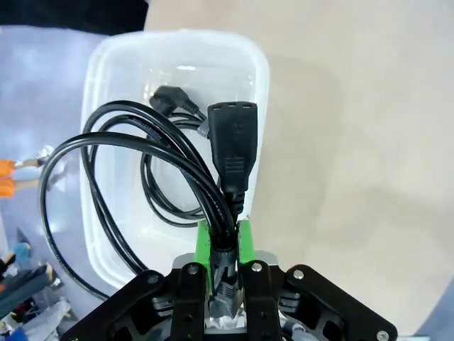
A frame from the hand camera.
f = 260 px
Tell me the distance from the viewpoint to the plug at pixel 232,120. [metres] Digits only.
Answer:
0.115
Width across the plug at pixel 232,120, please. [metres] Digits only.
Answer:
0.020
